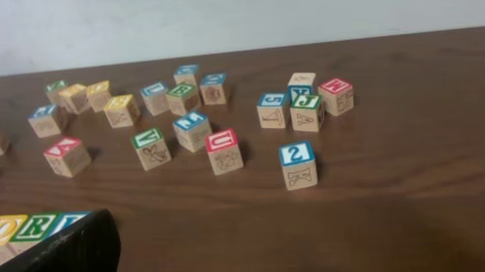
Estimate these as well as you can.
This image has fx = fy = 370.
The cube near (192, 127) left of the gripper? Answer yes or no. yes
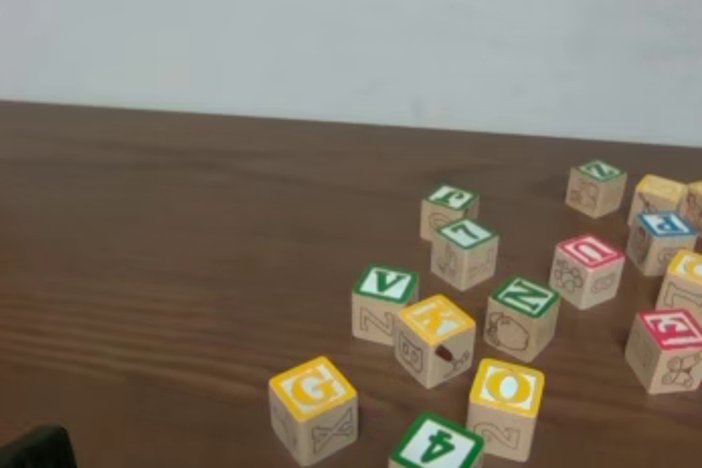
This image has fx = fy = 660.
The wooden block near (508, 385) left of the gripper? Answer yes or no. no
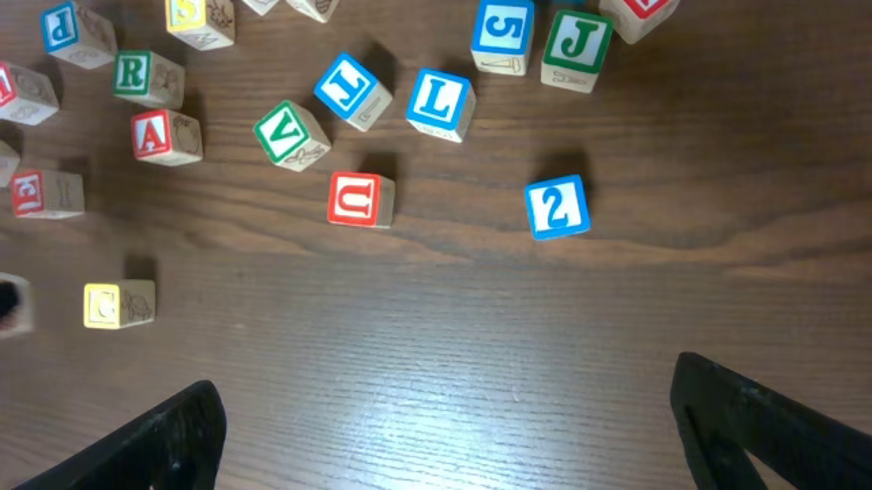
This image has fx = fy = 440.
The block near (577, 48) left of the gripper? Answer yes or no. no
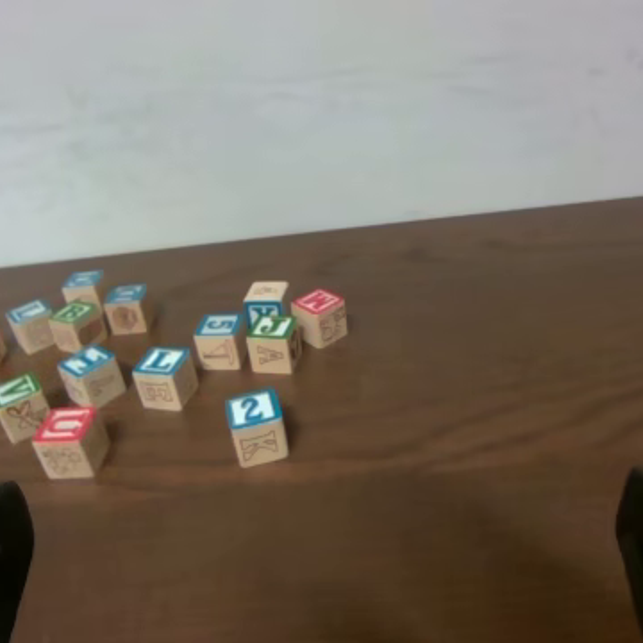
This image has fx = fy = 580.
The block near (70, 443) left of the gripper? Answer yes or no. yes
